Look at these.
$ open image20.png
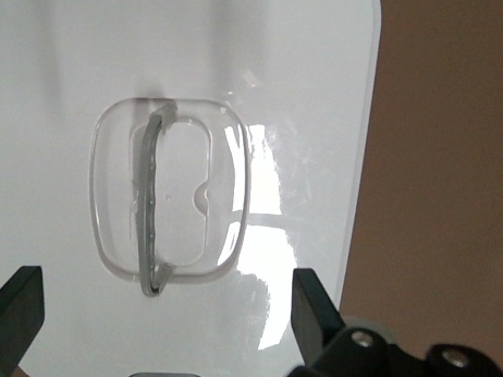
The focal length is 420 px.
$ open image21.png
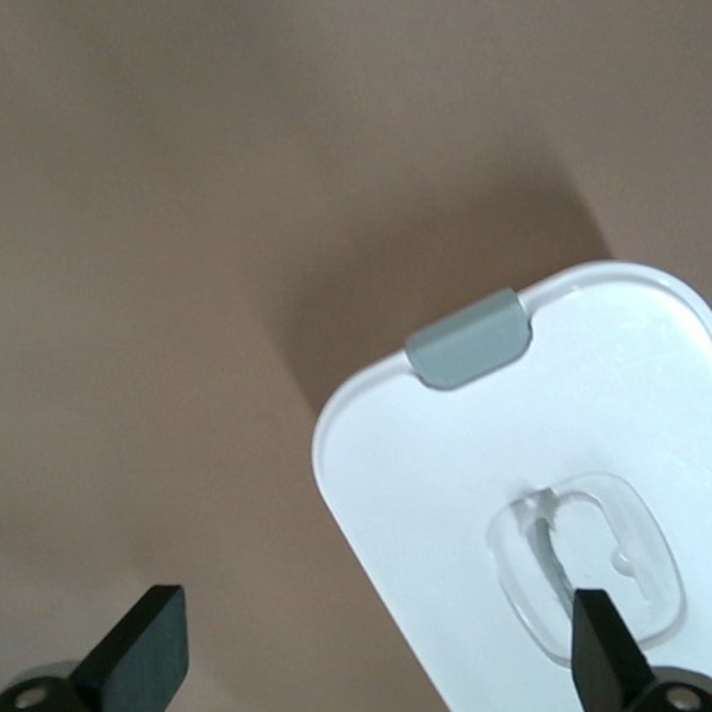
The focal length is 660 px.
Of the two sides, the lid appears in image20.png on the left.
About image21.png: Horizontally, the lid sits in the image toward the right.
